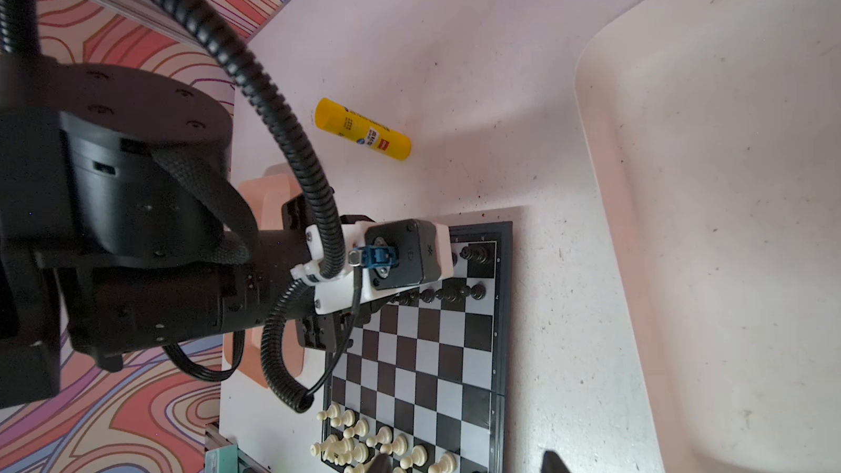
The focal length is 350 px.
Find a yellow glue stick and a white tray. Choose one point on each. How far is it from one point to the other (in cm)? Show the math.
Yellow glue stick: pixel (363, 129), depth ≈ 33.2 cm
White tray: pixel (794, 229), depth ≈ 18.6 cm
Gap in the image plane ≈ 28.7 cm
Depth gap = 33.2 − 18.6 = 14.6 cm
Straight-line distance = √(gap in the image plane² + depth gap²) = √(28.7² + 14.6²) = 32.2 cm
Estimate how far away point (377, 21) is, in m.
0.428
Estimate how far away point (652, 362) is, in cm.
20.5
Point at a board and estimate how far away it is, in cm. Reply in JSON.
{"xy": [449, 359], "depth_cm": 30.4}
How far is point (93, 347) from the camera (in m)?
0.164
